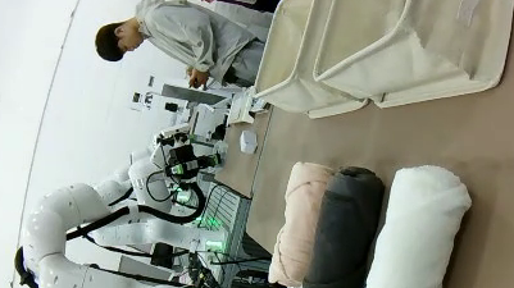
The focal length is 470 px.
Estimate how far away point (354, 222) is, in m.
0.604
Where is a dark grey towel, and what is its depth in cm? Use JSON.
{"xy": [354, 197], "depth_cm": 60.0}
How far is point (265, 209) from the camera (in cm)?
114.8
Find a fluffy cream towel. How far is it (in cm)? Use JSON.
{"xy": [310, 178], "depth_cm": 76.6}
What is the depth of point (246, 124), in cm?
248.8
